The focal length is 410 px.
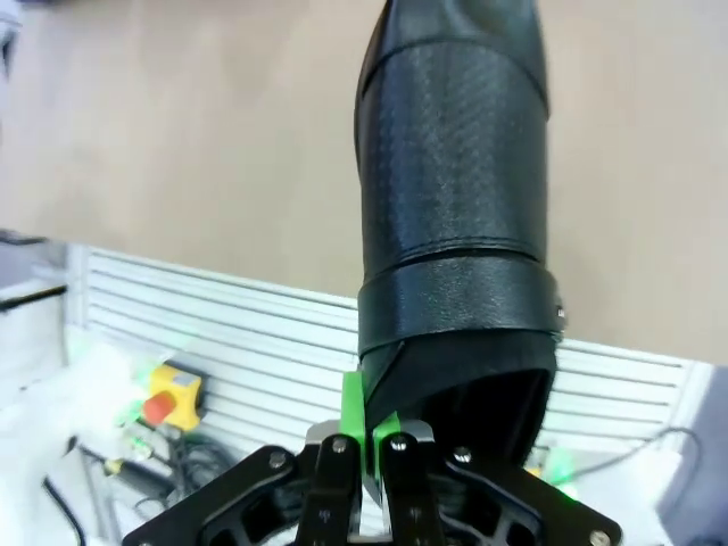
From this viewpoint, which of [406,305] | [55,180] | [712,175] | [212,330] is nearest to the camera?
[406,305]

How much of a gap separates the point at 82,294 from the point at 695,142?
896mm

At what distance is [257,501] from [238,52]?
39.5 cm

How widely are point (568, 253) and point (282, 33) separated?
0.334 metres

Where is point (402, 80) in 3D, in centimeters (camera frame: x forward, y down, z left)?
(11.8, -6.2, -1.2)

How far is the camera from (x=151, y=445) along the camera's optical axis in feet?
1.921

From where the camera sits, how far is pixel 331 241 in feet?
1.219

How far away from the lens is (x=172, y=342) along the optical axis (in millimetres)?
592

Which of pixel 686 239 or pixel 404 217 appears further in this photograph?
pixel 686 239

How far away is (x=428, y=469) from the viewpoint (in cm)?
9.5

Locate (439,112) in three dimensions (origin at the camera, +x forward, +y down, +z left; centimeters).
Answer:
(11.4, -5.0, -2.2)

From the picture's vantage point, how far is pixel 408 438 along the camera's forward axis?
0.105 m

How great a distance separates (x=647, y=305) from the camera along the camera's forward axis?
328 mm

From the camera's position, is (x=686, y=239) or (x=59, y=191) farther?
(x=59, y=191)

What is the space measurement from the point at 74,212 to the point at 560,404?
2.228 ft

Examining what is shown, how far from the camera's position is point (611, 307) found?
1.101ft

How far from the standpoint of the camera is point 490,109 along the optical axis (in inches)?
4.45

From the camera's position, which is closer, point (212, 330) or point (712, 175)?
point (712, 175)

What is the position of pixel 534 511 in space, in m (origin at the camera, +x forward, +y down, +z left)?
(0.076, 0.051, -0.038)

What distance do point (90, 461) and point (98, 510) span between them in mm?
160

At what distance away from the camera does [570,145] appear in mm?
317

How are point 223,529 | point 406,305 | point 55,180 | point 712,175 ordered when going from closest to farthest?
point 223,529, point 406,305, point 712,175, point 55,180

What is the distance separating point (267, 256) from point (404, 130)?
11.32 inches
